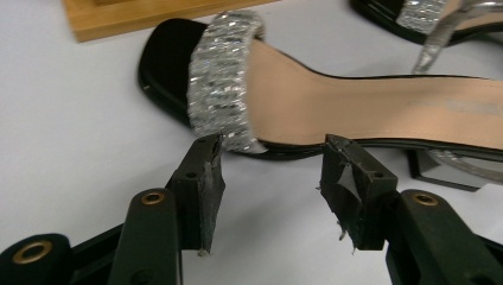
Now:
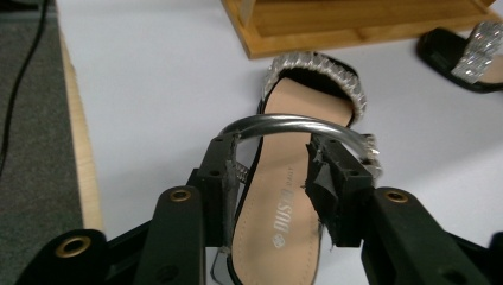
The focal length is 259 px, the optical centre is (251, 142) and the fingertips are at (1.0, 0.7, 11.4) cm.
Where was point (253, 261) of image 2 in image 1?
out of view
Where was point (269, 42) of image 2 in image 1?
[108, 11]
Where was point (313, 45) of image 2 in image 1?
[184, 9]
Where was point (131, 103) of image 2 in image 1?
out of view
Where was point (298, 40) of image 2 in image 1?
[157, 5]
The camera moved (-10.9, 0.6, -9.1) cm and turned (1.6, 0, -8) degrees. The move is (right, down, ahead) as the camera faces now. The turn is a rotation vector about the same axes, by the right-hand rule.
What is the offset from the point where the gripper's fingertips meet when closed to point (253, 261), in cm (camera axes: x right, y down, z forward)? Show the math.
Match in image 1: out of view, so can't triangulate
Estimated depth ≈ 16.1 cm
Right of the camera = (x - centre x) · depth / focal length = (253 - 251) · 16.1 / 259 = 0.1 cm
Down from the camera = (y - centre y) · depth / focal length = (261 - 142) · 16.1 / 259 = 7.4 cm
Offset = (right, down, depth) - fingertips = (0.1, 7.4, 16.1) - (1.0, 0.7, 11.4) = (-0.9, 6.7, 4.7) cm
Would closing now pinch that exact spot? no
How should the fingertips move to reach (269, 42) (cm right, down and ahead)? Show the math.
Match in image 1: (108, 11)
Lens distortion: small
Without the rotation = (108, 11) rotated by (-1.6, 0, 8) degrees = (129, 2)
Parallax in x = 129 - 269 = -140 px
Pixels from centre = 129 - 251 = -122 px
Depth = (focal length · move right - pixels from centre · move ahead) / parallax = (259 · (-10.9) - (-122) · (-9.1)) / (-140) = (-2823.1 - 1110.2) / (-140) = -3933.3 / (-140) = 28.1 cm
Right of the camera ≈ 2.0 cm
Down from the camera ≈ -11.0 cm
Offset = (right, down, depth) - fingertips = (2.0, -11.0, 28.1) - (1.0, 0.7, 11.4) = (1.0, -11.7, 16.7) cm
Would closing now pinch that exact spot? no
